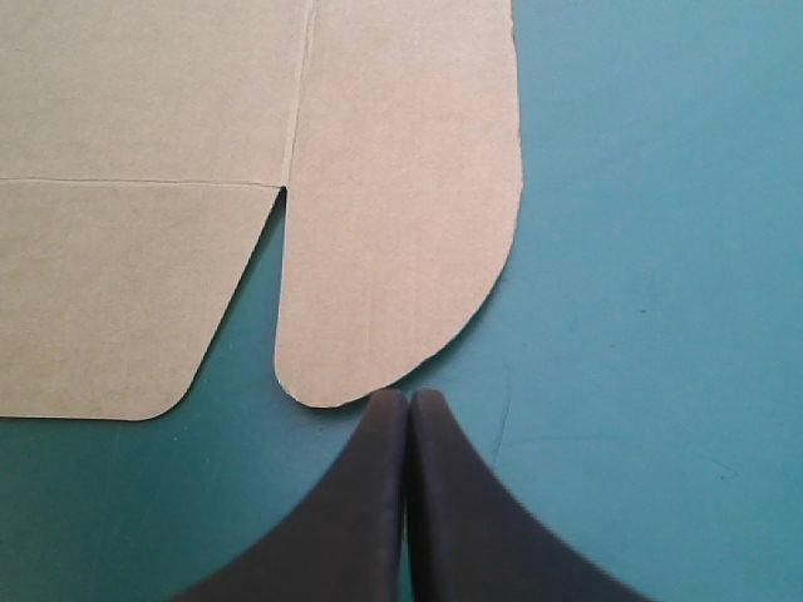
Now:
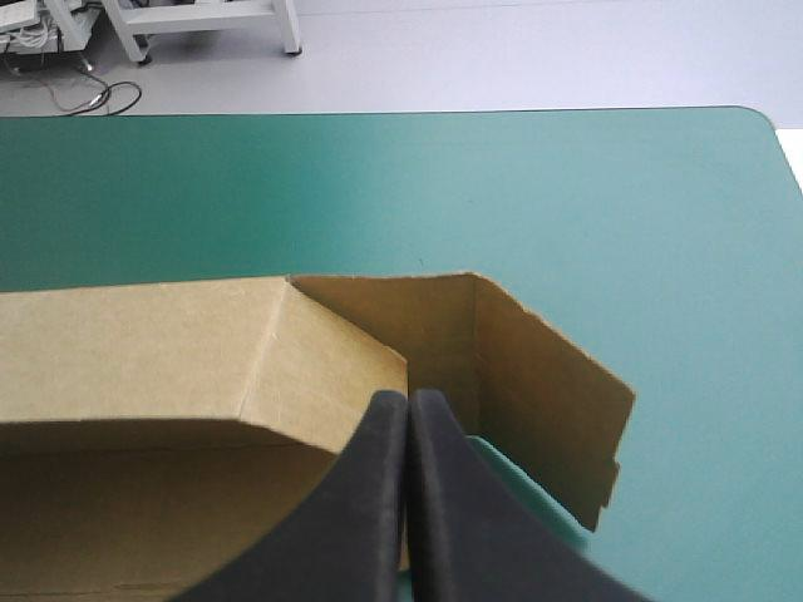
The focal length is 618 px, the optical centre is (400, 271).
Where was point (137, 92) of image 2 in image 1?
out of view
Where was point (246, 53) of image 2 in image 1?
out of view
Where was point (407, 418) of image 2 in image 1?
on the gripper
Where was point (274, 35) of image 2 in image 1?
out of view
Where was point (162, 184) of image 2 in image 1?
out of view
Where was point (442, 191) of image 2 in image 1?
out of view
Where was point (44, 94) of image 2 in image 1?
out of view
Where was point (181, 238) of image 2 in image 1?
out of view
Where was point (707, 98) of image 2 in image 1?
out of view
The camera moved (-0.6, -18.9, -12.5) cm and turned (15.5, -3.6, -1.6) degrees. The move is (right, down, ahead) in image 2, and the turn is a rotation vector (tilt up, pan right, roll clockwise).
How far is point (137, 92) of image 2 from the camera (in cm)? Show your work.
In image 1: out of view, so can't triangulate
Depth by eye ≈ 218.7 cm
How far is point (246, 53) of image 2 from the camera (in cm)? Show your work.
In image 1: out of view, so can't triangulate
Depth by eye ≈ 230.0 cm
